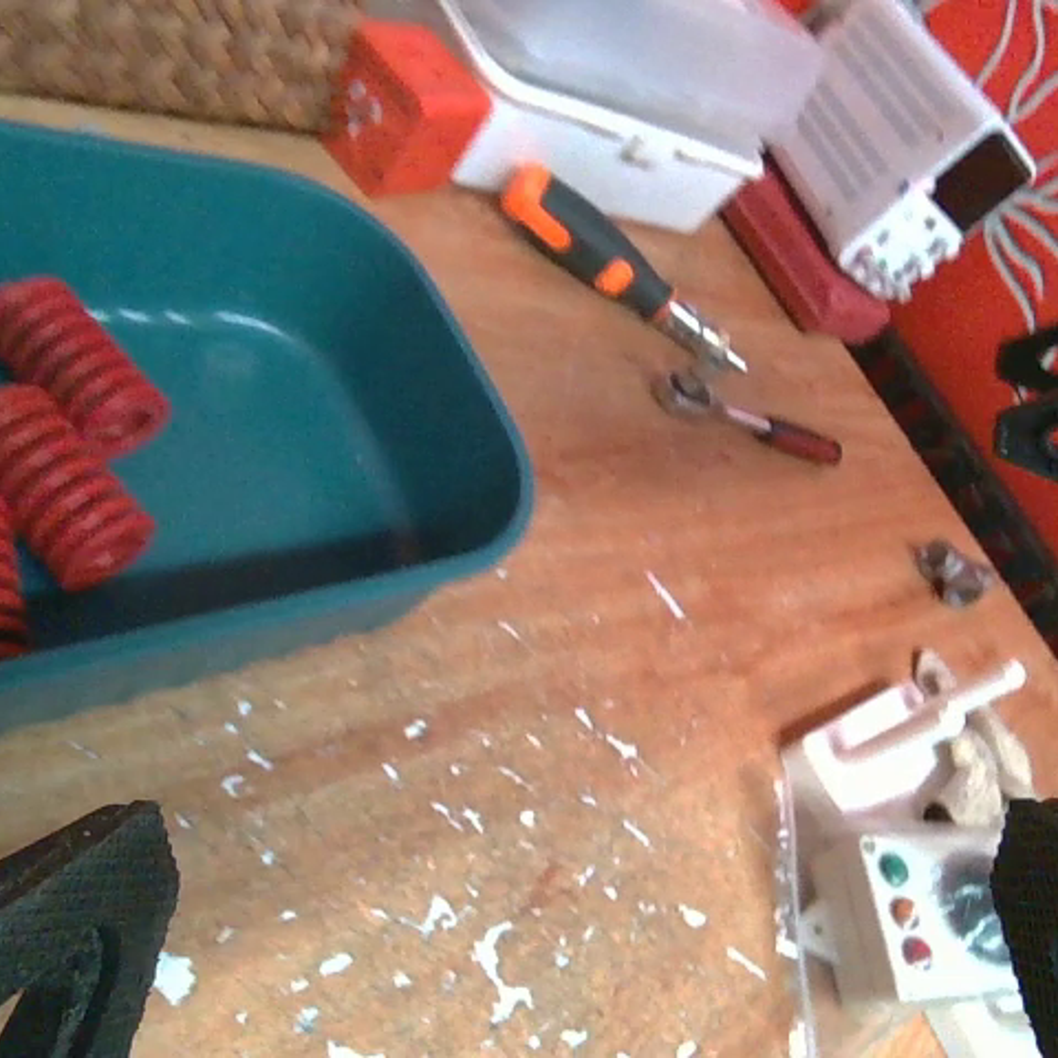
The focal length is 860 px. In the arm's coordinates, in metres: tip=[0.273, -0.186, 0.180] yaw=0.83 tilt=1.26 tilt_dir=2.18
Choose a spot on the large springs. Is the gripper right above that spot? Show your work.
Large springs: pixel (42, 461)
Where the gripper would land: below the picture
Error right in the picture ≈ -0.085 m
Error up in the picture ≈ 0.128 m
Picture right, in the arm's axes = (cos(yaw), sin(yaw)) = (cos(0.83), sin(0.83)) = (0.675, 0.738)
Picture up, in the arm's axes = (-sin(yaw), cos(yaw)) = (-0.738, 0.675)
Move = error right · picture right + error up · picture up = -0.085 · (0.675, 0.738) + 0.128 · (-0.738, 0.675) = (-0.152, 0.024) m
Target = tip + move = (0.273, -0.186) + (-0.152, 0.024) = (0.121, -0.162) m
Distance to move = √((-0.152)² + 0.024²) = 0.154 m
Lined up (within 0.02 m)? 0.154 ≥ 0.02, so no
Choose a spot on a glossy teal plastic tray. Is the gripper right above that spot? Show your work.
Glossy teal plastic tray: pixel (327, 422)
Where the gripper would land: below the picture
Error right in the picture ≈ -0.013 m
Error up in the picture ≈ 0.216 m
Picture right, in the arm's axes = (cos(yaw), sin(yaw)) = (cos(0.83), sin(0.83)) = (0.675, 0.738)
Picture up, in the arm's axes = (-sin(yaw), cos(yaw)) = (-0.738, 0.675)
Move = error right · picture right + error up · picture up = -0.013 · (0.675, 0.738) + 0.216 · (-0.738, 0.675) = (-0.168, 0.136) m
Target = tip + move = (0.273, -0.186) + (-0.168, 0.136) = (0.105, -0.050) m
Distance to move = √((-0.168)² + 0.136²) = 0.216 m
Lined up (within 0.02 m)? 0.216 ≥ 0.02, so no
